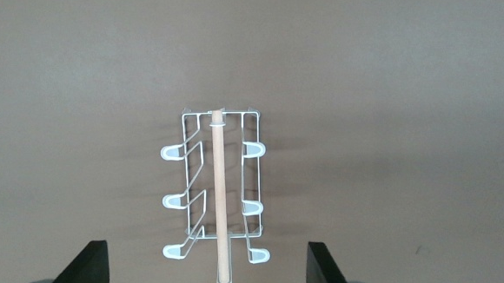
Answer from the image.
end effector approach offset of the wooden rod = 258 mm
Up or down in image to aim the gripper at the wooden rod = up
